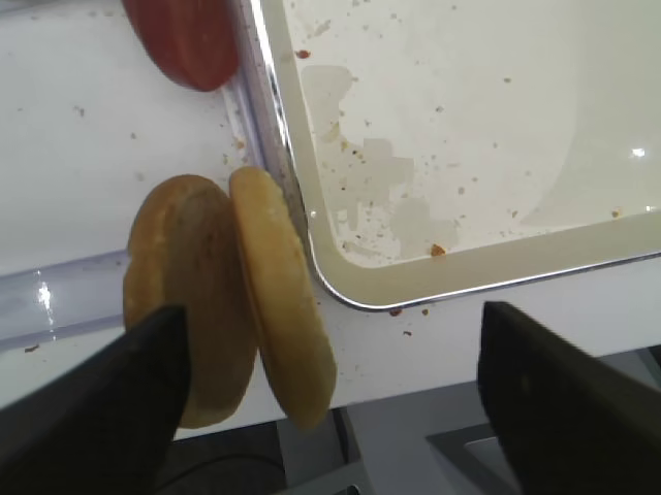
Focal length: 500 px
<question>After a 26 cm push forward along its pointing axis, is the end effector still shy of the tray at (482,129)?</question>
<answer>Nope.</answer>
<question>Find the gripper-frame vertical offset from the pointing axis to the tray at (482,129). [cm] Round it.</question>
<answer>Up: 3 cm.</answer>
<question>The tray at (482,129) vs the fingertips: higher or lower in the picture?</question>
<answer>Higher.</answer>
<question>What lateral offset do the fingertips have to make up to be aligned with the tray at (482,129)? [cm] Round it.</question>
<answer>Right: 7 cm.</answer>
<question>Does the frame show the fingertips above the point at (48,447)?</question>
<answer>Yep.</answer>
